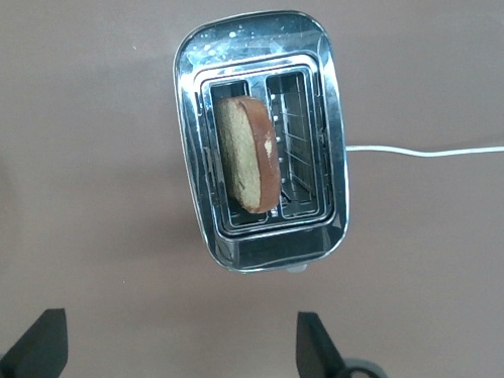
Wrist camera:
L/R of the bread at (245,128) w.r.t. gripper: right
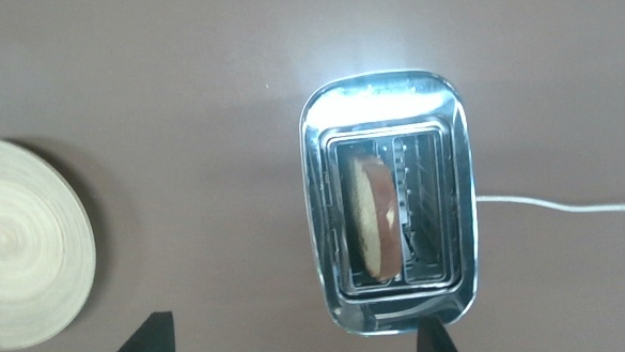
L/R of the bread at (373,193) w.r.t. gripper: right
